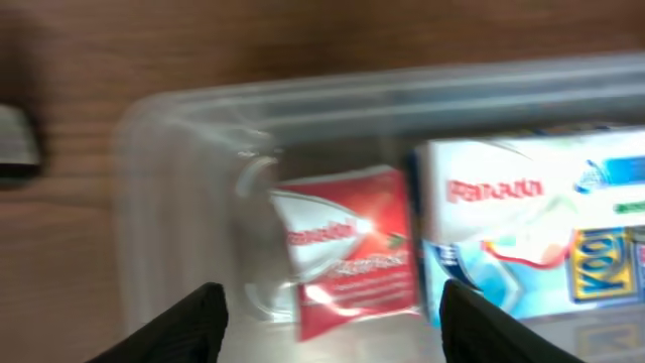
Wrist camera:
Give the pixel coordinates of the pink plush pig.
I can't see the pink plush pig here.

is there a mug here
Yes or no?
No

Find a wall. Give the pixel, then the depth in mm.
The camera can't see the wall from here.

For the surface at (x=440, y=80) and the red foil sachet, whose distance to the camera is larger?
That would be the surface at (x=440, y=80).

